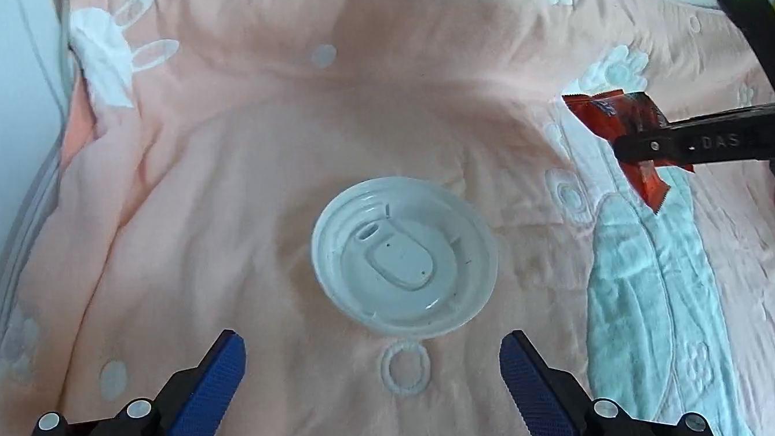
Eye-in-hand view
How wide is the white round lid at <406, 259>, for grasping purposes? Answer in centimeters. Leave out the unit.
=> 9.6
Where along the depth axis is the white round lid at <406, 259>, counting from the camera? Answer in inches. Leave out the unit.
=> 7.5
